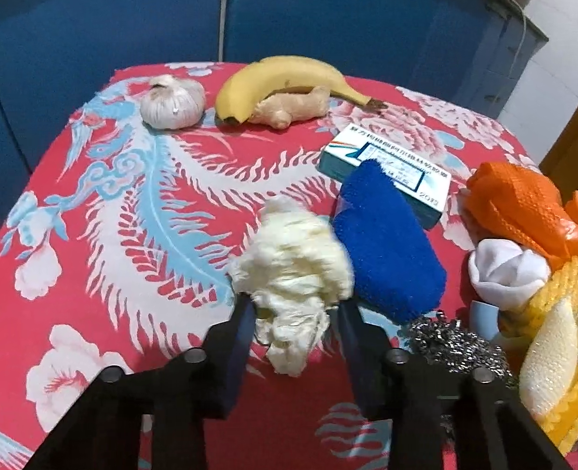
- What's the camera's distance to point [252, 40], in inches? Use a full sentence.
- Seen from the camera, point [252, 40] lies at a depth of 15.4in.
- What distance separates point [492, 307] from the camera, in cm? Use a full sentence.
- Point [492, 307] has a depth from the camera of 12.0cm.
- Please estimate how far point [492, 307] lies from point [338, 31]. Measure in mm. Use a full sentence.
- Point [338, 31] lies at a distance from point [492, 307] of about 519mm.
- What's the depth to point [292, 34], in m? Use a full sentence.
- Point [292, 34] sits 0.406m from the camera.
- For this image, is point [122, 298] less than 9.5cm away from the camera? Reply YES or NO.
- NO.
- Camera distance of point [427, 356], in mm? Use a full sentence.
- Point [427, 356] lies at roughly 112mm from the camera.
